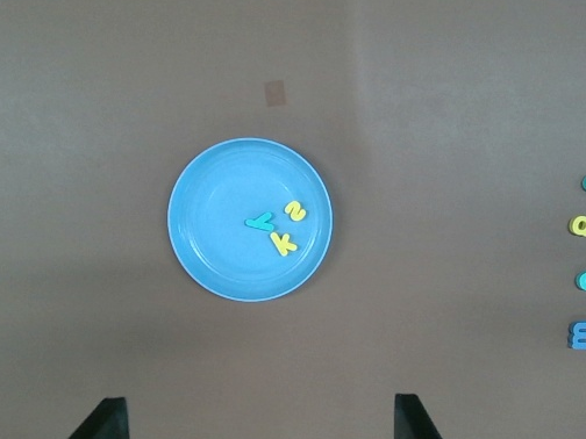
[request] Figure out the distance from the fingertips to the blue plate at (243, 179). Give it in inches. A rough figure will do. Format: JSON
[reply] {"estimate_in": 16}
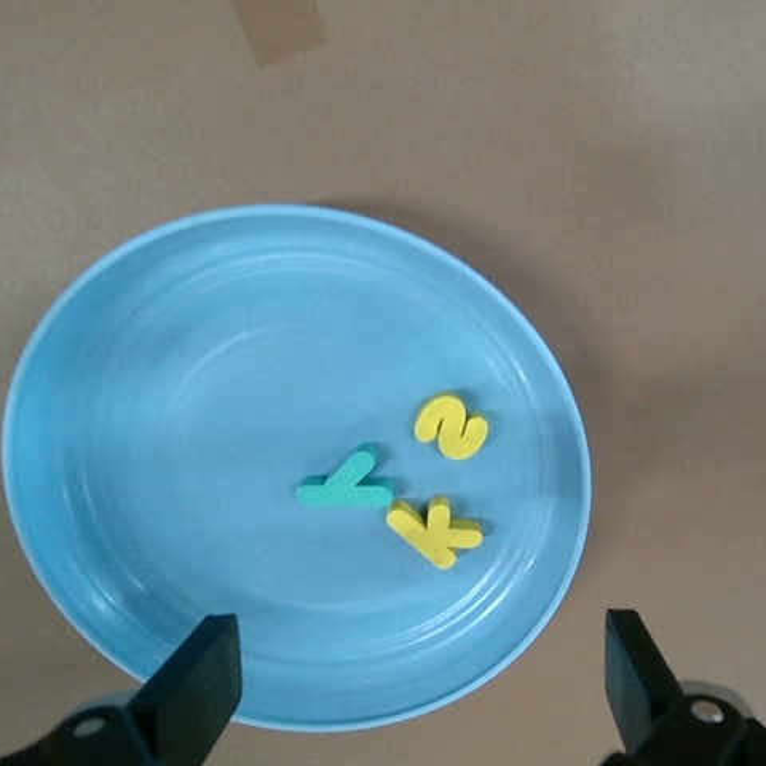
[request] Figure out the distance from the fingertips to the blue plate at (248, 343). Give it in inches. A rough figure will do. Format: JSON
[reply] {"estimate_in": 4}
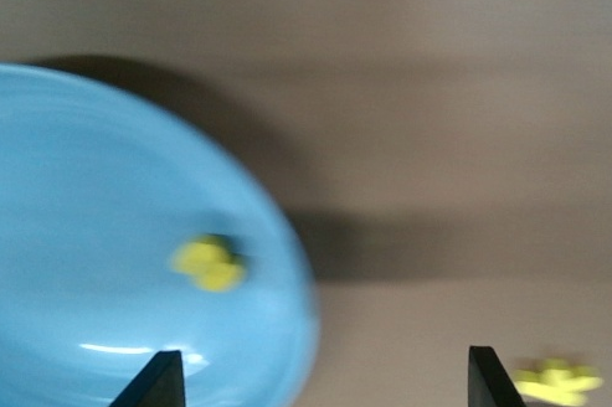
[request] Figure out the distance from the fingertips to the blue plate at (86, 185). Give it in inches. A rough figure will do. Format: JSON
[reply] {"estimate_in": 5}
